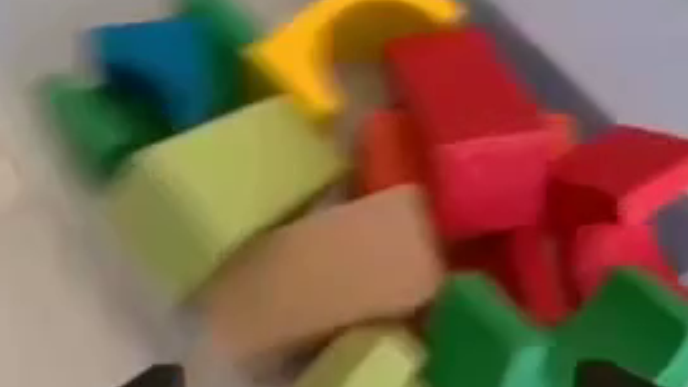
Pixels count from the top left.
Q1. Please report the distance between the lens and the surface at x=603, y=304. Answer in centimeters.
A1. 20 cm.

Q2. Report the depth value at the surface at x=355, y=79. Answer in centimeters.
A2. 26 cm.

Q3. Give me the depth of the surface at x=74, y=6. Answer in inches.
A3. 11 in.

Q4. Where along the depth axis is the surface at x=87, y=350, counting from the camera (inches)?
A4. 9 in.

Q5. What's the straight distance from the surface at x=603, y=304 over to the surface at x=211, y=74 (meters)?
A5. 0.12 m.

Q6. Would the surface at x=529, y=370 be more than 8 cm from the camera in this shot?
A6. Yes.

